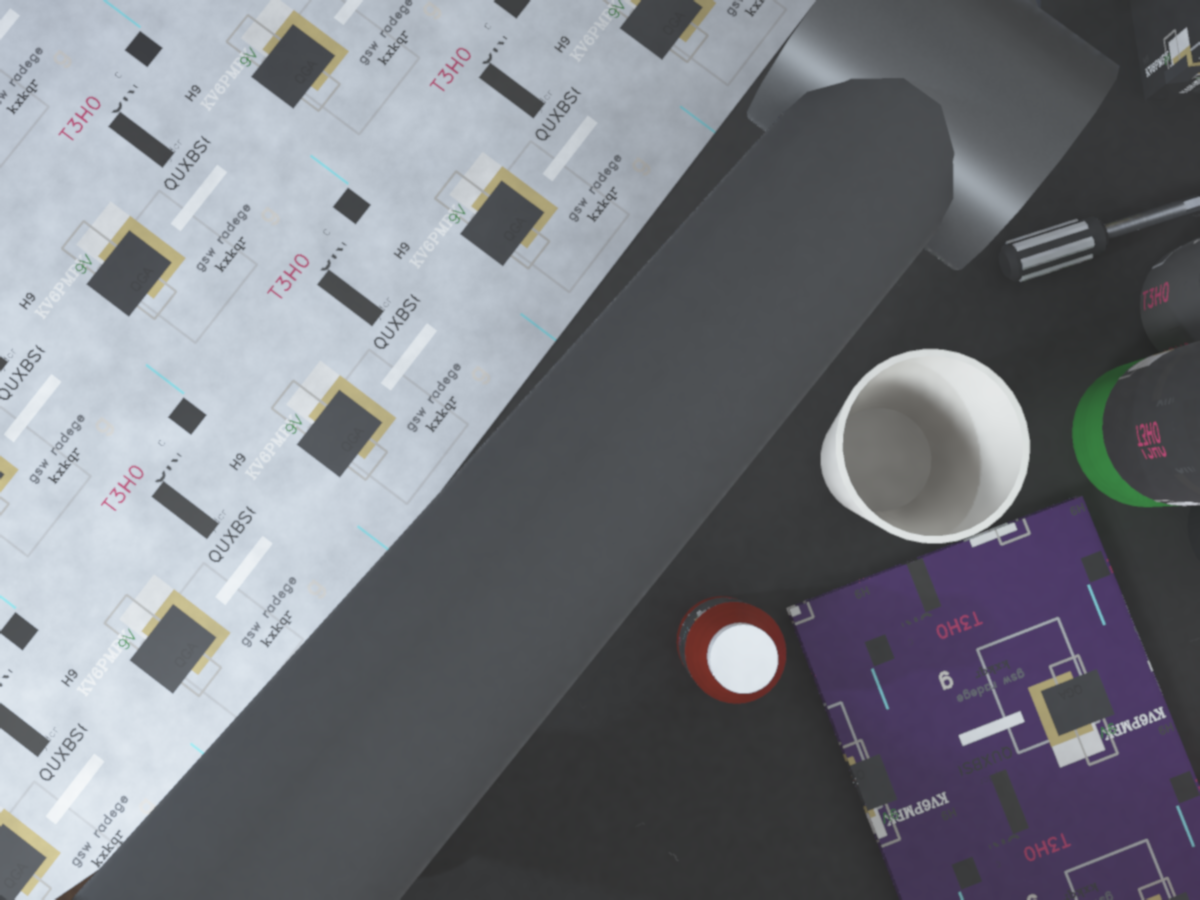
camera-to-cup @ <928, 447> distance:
68.1 centimetres
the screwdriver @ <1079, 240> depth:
67.1 centimetres
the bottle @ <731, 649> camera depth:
58.1 centimetres
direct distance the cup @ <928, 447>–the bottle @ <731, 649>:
17.5 centimetres
